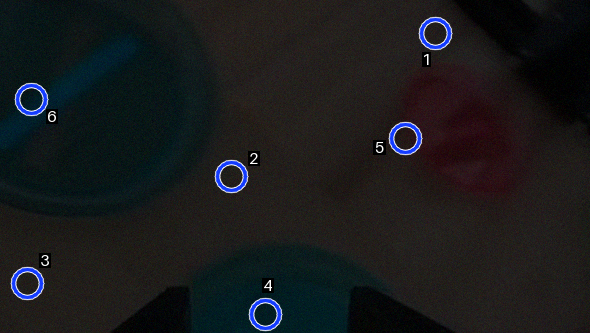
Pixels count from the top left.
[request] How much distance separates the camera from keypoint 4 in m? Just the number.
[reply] 0.280
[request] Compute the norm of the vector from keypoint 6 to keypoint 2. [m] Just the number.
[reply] 0.109
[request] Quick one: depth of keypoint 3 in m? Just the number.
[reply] 0.237
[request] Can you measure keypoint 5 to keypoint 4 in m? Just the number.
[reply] 0.354
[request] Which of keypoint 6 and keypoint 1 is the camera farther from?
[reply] keypoint 1
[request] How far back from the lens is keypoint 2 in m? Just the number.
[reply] 0.310
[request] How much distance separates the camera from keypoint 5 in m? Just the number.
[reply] 0.597
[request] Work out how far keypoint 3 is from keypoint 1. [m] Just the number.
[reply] 0.574
